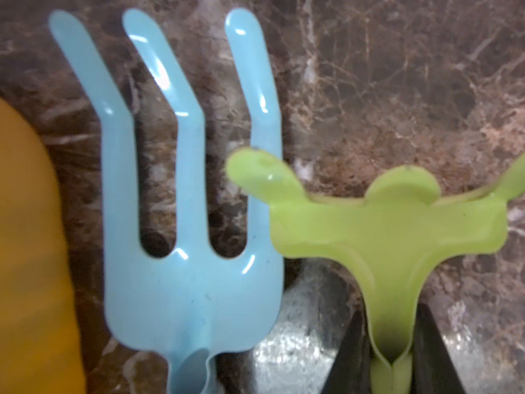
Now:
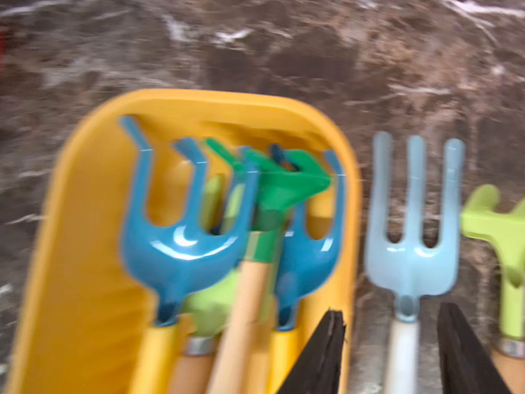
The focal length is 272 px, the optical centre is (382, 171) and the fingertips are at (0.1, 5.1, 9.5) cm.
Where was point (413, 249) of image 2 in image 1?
[197, 262]
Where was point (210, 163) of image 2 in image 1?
out of view
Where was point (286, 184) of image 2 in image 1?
out of view
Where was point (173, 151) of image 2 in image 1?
out of view
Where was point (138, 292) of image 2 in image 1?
out of view
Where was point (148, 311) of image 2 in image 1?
out of view
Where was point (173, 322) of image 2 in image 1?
out of view
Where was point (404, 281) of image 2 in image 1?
[185, 329]
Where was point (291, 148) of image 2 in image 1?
out of view
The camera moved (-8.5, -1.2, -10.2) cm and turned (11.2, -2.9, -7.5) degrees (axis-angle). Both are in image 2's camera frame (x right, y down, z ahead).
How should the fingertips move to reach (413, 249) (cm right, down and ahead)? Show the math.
In image 1: (197, 262)
Lens distortion: small
Corrected for the turn = (197, 262) rotated by (-11.2, 2.9, 7.5) degrees = (189, 295)
Parallax in x = 189 - 413 = -224 px
Pixels from centre = 189 - 382 = -193 px
Depth = (focal length · move right - pixels from centre · move ahead) / parallax = (272 · (-8.5) - (-193) · (-10.2)) / (-224) = (-2312 - 1968.6) / (-224) = -4280.6 / (-224) = 19.1 cm
Right of the camera ≈ 2.1 cm
Down from the camera ≈ 5.1 cm
Offset = (right, down, depth) - fingertips = (2.1, 5.1, 19.1) - (0.1, 5.1, 9.5) = (2.0, 0.0, 9.6) cm
Would the fingertips close on that exact spot? no
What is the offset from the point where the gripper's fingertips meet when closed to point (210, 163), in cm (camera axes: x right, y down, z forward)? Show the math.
In image 1: out of view, so can't triangulate
Depth by eye ≈ 19.9 cm
Right of the camera = (x - centre x) · depth / focal length = (210 - 382) · 19.9 / 272 = -12.6 cm
Down from the camera = (y - centre y) · depth / focal length = (163 - 171) · 19.9 / 272 = -0.6 cm
Offset = (right, down, depth) - fingertips = (-12.6, -0.6, 19.9) - (0.1, 5.1, 9.5) = (-12.7, -5.7, 10.4) cm
Would the fingertips close on that exact spot? no
